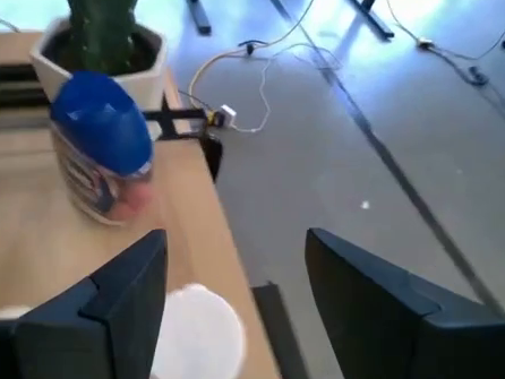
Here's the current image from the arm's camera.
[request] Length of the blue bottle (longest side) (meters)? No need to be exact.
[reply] 0.09 meters.
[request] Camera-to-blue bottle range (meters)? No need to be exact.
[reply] 0.19 meters.
